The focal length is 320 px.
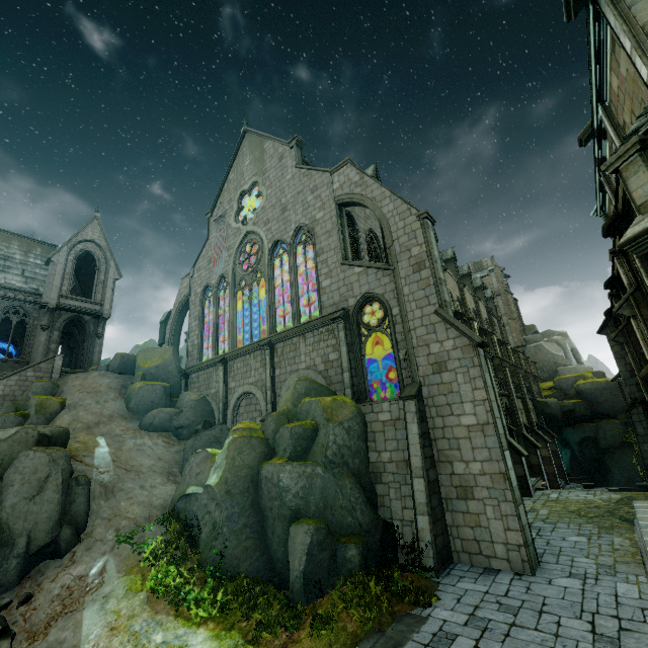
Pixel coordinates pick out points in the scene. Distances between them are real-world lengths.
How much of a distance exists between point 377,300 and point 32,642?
16.2 metres

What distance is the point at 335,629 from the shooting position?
8.23 m

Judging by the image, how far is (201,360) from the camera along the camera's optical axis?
26.0 meters

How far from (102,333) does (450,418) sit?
28.9m

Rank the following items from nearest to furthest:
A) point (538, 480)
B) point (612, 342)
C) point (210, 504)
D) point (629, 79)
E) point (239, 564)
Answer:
point (629, 79), point (239, 564), point (210, 504), point (612, 342), point (538, 480)

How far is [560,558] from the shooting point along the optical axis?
1110cm

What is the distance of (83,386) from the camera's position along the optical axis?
72.6 ft

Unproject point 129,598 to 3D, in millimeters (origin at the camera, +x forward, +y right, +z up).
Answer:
(10039, -6039, -8518)

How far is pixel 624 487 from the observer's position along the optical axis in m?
29.1

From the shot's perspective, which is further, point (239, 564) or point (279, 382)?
point (279, 382)

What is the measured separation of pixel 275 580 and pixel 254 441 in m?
4.97

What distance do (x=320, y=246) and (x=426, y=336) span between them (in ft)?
29.3

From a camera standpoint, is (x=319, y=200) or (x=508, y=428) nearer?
(x=319, y=200)

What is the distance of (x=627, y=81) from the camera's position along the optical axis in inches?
348

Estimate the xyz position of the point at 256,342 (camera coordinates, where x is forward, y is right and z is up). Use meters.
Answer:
(20.84, -4.33, -1.21)

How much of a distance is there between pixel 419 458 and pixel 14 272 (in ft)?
107

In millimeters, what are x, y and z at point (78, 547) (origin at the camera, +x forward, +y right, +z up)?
(11578, -8774, -7978)

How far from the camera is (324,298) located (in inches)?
727

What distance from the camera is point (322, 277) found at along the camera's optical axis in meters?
18.9

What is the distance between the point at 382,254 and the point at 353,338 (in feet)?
31.0

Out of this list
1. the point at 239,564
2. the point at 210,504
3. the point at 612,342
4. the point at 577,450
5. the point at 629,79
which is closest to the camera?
the point at 629,79

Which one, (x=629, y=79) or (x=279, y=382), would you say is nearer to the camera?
(x=629, y=79)

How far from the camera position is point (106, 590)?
10219mm
